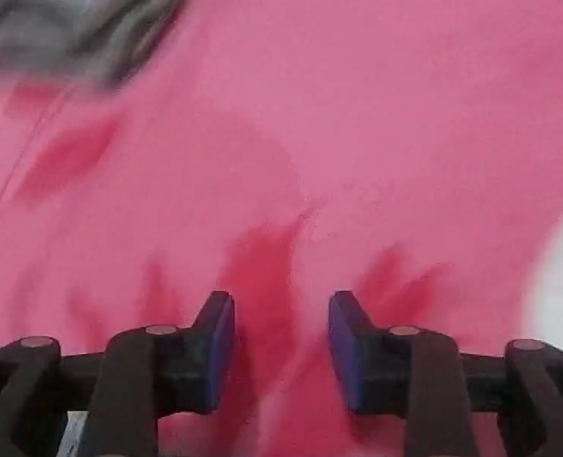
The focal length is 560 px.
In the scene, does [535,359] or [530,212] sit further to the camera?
[530,212]

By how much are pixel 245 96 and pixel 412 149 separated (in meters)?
0.077

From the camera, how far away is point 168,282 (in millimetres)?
177

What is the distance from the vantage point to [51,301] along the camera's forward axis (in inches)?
7.29

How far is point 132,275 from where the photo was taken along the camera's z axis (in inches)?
7.18

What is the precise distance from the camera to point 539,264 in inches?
5.61

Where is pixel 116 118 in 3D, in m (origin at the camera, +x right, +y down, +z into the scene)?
(-0.074, -0.049, 0.241)

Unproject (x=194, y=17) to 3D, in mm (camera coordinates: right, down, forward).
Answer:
(-45, -109, 276)

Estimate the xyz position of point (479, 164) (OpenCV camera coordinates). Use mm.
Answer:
(62, -20, 169)

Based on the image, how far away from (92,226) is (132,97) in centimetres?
7.4

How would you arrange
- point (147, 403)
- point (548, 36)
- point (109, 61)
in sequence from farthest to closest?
point (109, 61) > point (548, 36) > point (147, 403)

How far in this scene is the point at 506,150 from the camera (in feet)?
0.553

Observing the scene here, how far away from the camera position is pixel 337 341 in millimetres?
125

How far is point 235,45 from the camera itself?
0.818 feet

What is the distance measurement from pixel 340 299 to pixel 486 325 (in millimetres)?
39

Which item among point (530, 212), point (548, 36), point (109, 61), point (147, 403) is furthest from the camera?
point (109, 61)

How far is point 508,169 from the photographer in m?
0.164

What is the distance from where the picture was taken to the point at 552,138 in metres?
0.166

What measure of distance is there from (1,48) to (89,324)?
176 millimetres

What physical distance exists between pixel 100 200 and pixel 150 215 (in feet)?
0.091

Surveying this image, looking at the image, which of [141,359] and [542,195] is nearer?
[141,359]

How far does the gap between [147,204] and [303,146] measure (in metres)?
0.060

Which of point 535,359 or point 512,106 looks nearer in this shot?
point 535,359
